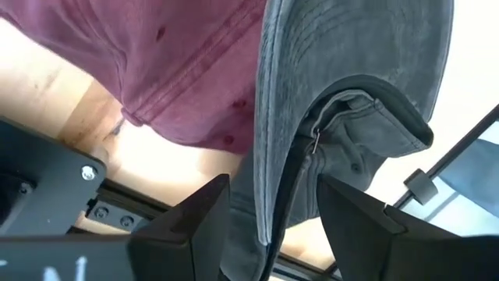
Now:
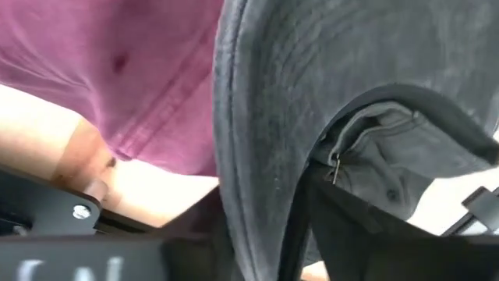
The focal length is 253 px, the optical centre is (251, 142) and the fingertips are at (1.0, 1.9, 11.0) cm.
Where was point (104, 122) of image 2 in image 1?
[132, 85]
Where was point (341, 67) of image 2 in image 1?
[327, 55]
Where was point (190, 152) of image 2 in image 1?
[203, 117]
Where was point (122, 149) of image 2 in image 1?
[139, 112]
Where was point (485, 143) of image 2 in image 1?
[422, 129]
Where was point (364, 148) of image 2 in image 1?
[336, 129]
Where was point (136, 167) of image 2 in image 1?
[139, 136]
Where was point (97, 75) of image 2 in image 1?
[144, 40]
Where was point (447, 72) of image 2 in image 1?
[400, 70]
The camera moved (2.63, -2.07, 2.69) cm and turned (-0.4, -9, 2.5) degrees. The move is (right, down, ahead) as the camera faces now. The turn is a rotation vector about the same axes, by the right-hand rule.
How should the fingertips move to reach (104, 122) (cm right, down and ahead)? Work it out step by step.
Same point in image 1: (132, 85)
Lens distortion: small
Without the rotation = (132, 85) rotated by (0.4, 9, -2.5) degrees = (175, 91)
Disparity in x = 175 - 104 = 71 px
Pixels from centre = 175 - 251 = -76 px
Depth = (focal length * move right - pixels from centre * move ahead) / disparity = (253 * 2.63 - (-76) * 2.69) / 71 = (665.39 - (-204.44)) / 71 = 869.83 / 71 = 12.3 cm
Right of the camera = (x - centre x) * depth / focal length = (104 - 251) * 12.3 / 253 = -7.1 cm
Down from the camera = (y - centre y) * depth / focal length = (122 - 142) * 12.3 / 253 = -1.0 cm
Offset = (right, down, depth) - fingertips = (-7.1, -1.0, 12.3) - (1.0, 1.9, 11.0) = (-8.1, -2.9, 1.3) cm
Between the fingers? no
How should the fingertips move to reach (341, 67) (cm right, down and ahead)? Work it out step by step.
Same point in image 1: (327, 55)
Lens distortion: small
Without the rotation = (327, 55) rotated by (0.4, 9, -2.5) degrees = (369, 43)
Disparity in x = 369 - 341 = 28 px
Pixels from centre = 369 - 251 = 118 px
Depth = (focal length * move right - pixels from centre * move ahead) / disparity = (253 * 2.63 - 118 * 2.69) / 28 = (665.39 - 317.42) / 28 = 347.97 / 28 = 12.4 cm
Right of the camera = (x - centre x) * depth / focal length = (341 - 251) * 12.4 / 253 = 4.4 cm
Down from the camera = (y - centre y) * depth / focal length = (67 - 142) * 12.4 / 253 = -3.7 cm
Offset = (right, down, depth) - fingertips = (4.4, -3.7, 12.4) - (1.0, 1.9, 11.0) = (3.4, -5.6, 1.4) cm
Between the fingers? no
